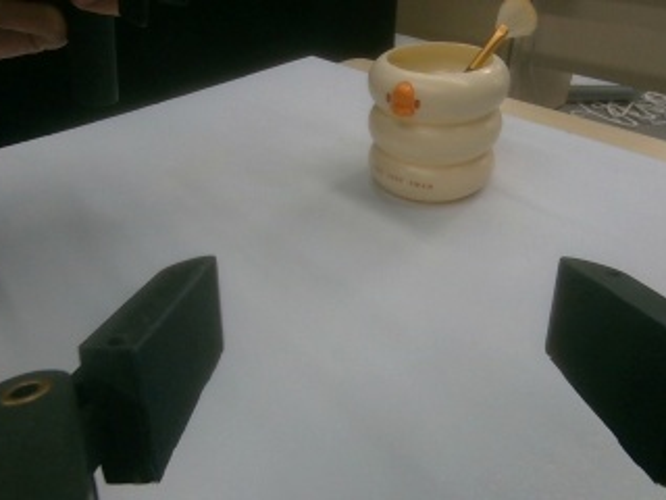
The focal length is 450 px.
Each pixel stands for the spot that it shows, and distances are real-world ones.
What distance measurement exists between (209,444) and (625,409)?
183 mm

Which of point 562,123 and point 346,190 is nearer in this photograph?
point 346,190

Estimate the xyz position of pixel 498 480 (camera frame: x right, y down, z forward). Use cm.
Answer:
(7.1, 9.8, 19.0)

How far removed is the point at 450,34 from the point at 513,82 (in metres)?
0.337

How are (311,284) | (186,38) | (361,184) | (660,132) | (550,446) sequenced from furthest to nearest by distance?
(660,132), (186,38), (361,184), (311,284), (550,446)

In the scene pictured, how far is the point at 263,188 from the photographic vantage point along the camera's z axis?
38.3 cm

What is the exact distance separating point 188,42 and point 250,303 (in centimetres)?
98.7

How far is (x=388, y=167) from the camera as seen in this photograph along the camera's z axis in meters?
0.350

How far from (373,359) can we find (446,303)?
61 millimetres

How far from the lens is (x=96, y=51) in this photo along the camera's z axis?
9.80 inches

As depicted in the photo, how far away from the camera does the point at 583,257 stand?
11.74 inches

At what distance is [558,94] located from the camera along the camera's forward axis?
2.000 meters

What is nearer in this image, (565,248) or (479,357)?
(479,357)

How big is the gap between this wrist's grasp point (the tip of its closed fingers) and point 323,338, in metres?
0.150

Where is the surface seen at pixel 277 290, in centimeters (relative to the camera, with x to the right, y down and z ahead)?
(-3.5, 2.6, 28.7)

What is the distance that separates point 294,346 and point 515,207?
8.19 inches

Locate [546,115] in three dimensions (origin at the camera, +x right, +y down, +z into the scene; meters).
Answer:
(0.253, -0.159, 0.527)

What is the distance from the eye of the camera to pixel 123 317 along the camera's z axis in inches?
2.89

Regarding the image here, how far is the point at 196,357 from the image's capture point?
0.279 ft

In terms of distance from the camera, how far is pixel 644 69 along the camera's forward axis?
1.364 meters

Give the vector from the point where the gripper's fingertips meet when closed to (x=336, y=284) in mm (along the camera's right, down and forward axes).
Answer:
(-9, 13, 177)

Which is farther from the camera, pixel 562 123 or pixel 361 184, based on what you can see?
pixel 562 123

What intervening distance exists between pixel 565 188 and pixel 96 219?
376 mm

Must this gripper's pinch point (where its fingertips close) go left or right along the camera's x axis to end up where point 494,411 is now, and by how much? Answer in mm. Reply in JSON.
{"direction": "right", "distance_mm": 67}

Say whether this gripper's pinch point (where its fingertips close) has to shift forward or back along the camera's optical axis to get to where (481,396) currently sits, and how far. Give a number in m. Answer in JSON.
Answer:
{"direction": "forward", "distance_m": 0.110}

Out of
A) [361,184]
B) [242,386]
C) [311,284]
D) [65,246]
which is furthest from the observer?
[361,184]

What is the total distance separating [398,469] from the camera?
196mm
